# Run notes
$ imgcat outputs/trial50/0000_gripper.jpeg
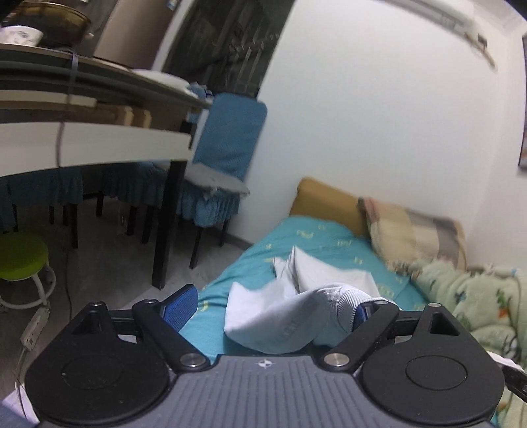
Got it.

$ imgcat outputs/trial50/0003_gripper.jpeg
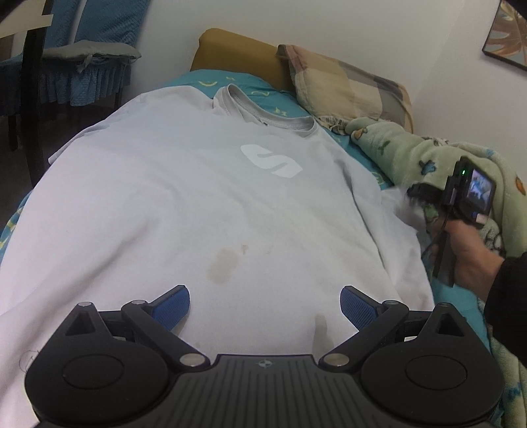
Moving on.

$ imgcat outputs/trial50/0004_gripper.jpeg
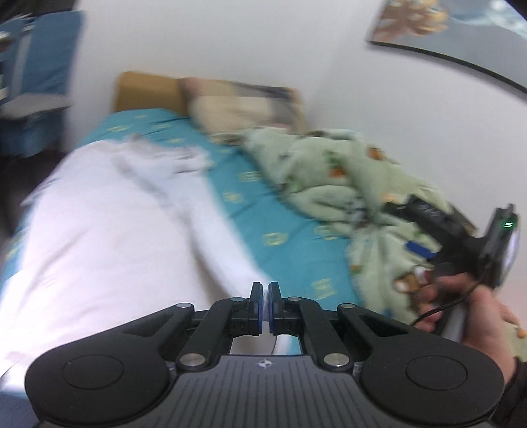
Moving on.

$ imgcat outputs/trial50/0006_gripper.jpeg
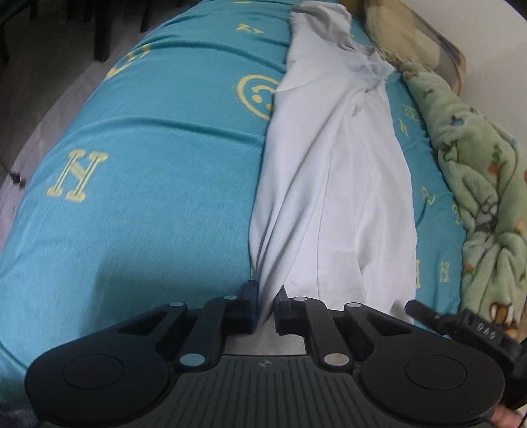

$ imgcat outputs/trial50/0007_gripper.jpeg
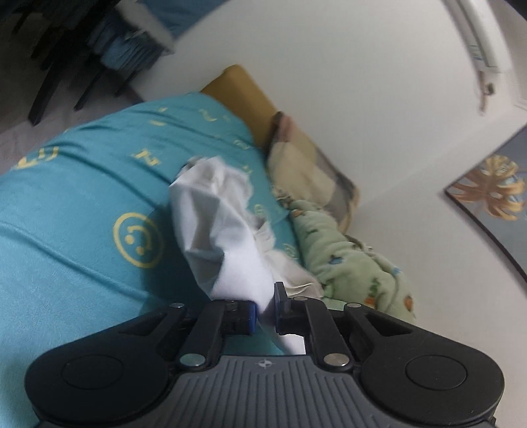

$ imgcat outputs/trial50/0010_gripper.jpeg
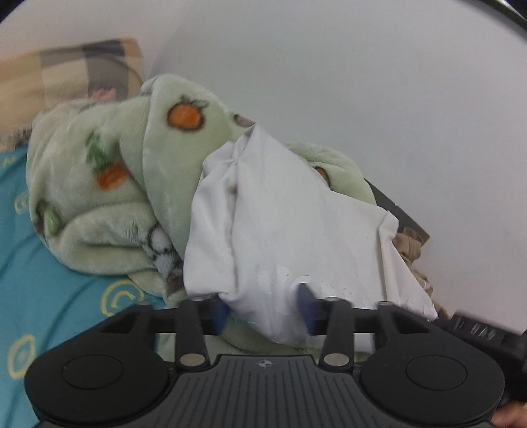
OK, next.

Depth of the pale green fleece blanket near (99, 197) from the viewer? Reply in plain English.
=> The range from the camera to the pale green fleece blanket near (99, 197) is 259 millimetres.
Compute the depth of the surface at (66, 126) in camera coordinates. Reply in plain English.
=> From the lens, the surface at (66, 126) is about 232 millimetres away.
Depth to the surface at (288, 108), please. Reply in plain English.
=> The surface at (288, 108) sits 505 millimetres from the camera.
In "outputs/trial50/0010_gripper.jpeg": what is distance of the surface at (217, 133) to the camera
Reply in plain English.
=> The estimated depth of the surface at (217, 133) from the camera is 271 millimetres.
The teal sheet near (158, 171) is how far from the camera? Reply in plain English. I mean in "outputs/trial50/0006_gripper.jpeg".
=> The teal sheet near (158, 171) has a depth from the camera of 175 millimetres.
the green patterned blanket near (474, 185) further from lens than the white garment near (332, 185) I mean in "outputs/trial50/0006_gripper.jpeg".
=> yes
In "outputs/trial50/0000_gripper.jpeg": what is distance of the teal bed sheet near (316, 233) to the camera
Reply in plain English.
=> From where the picture was taken, the teal bed sheet near (316, 233) is about 998 millimetres away.
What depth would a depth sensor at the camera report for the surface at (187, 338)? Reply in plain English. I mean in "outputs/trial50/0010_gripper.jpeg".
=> The surface at (187, 338) sits 70 millimetres from the camera.
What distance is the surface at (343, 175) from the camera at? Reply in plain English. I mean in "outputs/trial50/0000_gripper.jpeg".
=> By my estimate, the surface at (343, 175) is 1300 millimetres from the camera.
